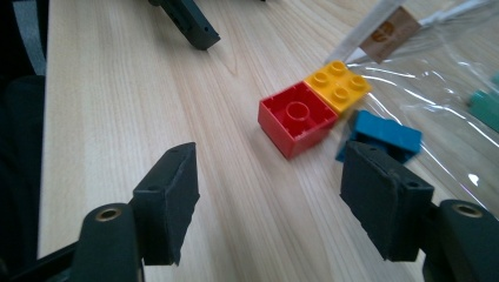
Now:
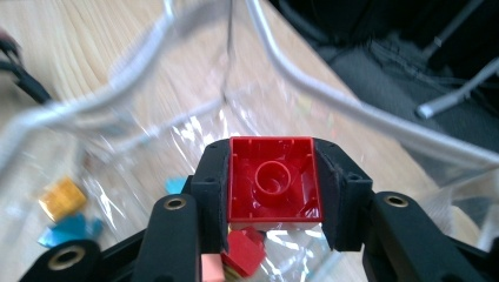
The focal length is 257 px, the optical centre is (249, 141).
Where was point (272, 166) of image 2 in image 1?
moved
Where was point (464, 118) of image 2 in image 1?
out of view
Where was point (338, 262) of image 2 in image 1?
out of view
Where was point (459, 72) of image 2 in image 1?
out of view
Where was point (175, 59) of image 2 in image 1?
out of view
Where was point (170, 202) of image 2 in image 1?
on the gripper
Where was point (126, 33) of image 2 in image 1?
out of view
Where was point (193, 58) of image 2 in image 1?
out of view
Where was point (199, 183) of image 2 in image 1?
on the gripper
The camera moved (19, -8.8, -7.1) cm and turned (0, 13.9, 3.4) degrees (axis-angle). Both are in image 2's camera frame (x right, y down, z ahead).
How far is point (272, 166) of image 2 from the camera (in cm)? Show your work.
Match in image 1: it moved, so can't triangulate
Depth by eye ≈ 9.2 cm
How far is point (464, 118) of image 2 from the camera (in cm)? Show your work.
Match in image 1: out of view, so can't triangulate
Depth by eye ≈ 146.8 cm
